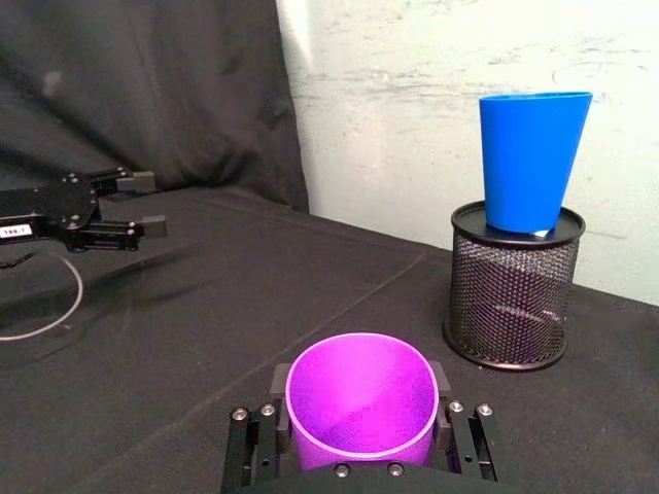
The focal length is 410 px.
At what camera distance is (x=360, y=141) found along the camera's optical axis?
2.866ft

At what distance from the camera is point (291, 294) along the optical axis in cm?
40.3

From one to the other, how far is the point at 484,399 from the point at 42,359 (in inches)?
13.54

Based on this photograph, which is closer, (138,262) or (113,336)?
(113,336)

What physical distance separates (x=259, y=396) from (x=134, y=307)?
0.20 metres

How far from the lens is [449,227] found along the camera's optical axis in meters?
0.78

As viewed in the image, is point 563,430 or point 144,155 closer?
point 563,430

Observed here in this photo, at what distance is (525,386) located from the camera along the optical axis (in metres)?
0.27

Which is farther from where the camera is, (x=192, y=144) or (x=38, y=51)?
(x=192, y=144)

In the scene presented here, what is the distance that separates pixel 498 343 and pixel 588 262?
437mm

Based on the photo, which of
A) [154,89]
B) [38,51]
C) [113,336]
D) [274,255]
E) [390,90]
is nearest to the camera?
[113,336]

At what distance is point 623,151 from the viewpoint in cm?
53.2

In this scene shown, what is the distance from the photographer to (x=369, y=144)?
0.86 metres

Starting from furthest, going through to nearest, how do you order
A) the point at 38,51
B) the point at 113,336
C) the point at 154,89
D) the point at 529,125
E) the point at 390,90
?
the point at 390,90 > the point at 154,89 > the point at 38,51 > the point at 113,336 > the point at 529,125

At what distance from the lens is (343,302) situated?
383 mm

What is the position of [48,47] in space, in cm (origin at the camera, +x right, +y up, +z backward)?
(-43.7, 31.2, -62.8)

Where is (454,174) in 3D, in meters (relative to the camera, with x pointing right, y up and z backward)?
(0.227, 0.132, -0.731)

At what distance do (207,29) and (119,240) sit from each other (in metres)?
0.53

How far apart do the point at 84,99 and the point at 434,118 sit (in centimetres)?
60.0

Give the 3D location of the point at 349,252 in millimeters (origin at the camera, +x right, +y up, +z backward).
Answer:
(25, -6, -485)

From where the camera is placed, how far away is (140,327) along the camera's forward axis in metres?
0.37

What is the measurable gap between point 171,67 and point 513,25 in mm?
559

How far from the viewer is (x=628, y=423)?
0.23m
